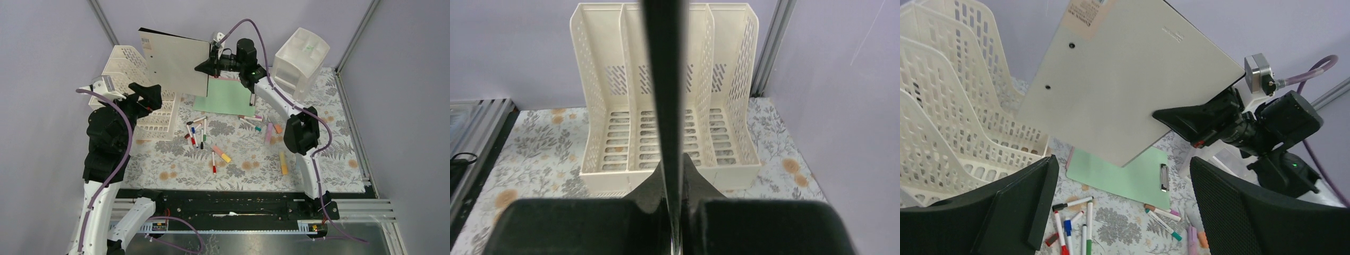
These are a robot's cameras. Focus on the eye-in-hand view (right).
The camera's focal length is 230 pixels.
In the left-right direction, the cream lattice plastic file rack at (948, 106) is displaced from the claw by 29.7 centimeters left.
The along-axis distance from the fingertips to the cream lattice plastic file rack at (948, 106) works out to 19.2 centimeters.
